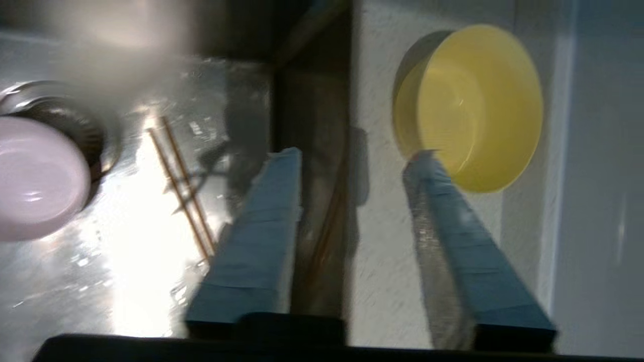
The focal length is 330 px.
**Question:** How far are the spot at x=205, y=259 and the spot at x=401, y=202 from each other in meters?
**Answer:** 0.289 metres

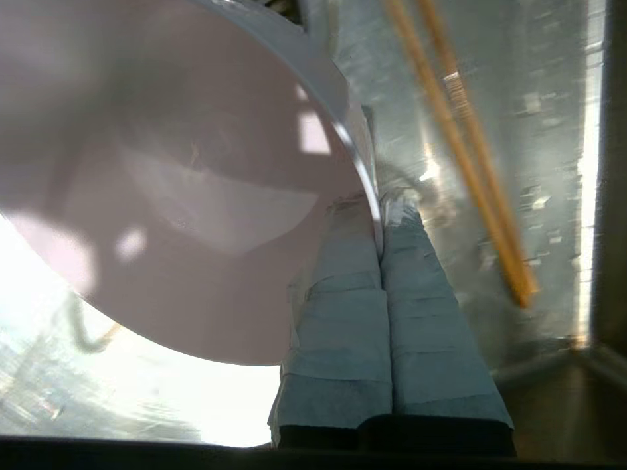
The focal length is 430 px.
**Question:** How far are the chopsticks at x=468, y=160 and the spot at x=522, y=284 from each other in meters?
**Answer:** 0.106 metres

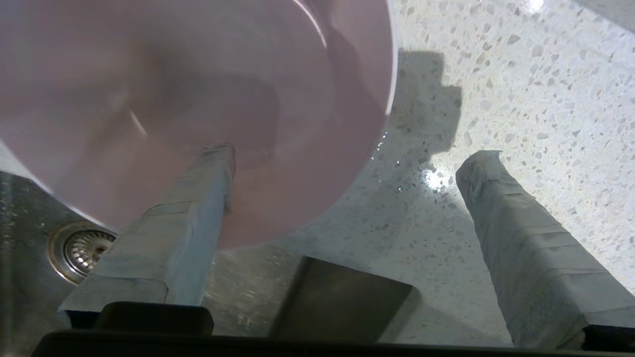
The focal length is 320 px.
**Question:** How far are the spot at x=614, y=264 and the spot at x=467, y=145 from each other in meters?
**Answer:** 0.123 metres

